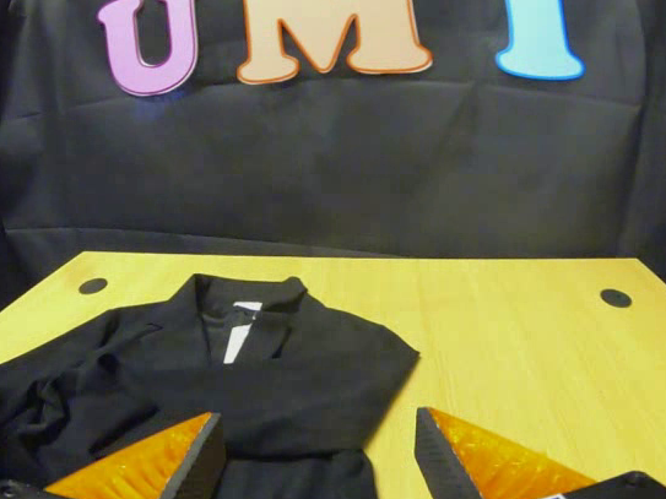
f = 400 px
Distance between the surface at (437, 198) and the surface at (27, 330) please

73.1 cm

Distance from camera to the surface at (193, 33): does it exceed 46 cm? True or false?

True

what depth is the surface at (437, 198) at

72.6 cm

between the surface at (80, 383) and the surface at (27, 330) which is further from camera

The surface at (27, 330)

